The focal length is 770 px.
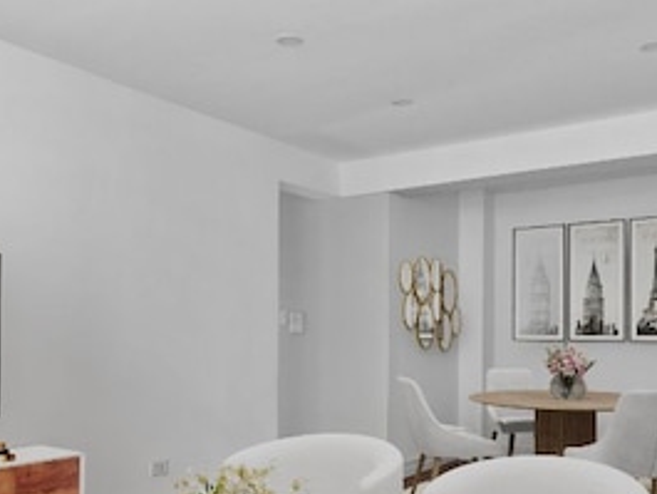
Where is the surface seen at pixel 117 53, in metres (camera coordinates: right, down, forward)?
(-1.13, -1.01, 4.14)

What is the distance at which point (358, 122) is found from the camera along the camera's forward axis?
555cm

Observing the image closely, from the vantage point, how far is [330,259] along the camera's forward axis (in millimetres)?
6716

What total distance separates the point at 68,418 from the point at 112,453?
39 cm

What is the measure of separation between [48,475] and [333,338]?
346 cm

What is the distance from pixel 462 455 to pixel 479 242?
2.50m

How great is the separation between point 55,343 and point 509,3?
2.80 metres

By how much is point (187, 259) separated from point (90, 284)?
803 mm

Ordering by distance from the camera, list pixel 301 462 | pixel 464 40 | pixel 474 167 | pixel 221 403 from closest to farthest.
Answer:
pixel 301 462, pixel 464 40, pixel 221 403, pixel 474 167

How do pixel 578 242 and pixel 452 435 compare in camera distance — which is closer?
pixel 452 435

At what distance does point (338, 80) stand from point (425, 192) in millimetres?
2224

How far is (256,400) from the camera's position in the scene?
5.40m

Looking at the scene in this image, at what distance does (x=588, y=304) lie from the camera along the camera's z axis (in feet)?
22.0

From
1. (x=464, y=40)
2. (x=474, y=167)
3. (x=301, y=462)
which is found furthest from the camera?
(x=474, y=167)

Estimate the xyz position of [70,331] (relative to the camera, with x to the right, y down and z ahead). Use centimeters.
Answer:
(-142, 47, 412)

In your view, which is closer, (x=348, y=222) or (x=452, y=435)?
(x=452, y=435)

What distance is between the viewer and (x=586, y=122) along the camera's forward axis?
565cm

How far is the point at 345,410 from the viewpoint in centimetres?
645

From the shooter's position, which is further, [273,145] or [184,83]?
[273,145]

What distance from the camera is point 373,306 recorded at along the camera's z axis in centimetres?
641

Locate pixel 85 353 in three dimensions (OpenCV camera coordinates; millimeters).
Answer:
(-1367, 601, 4190)

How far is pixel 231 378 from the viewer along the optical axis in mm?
5203

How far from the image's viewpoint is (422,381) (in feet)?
22.0
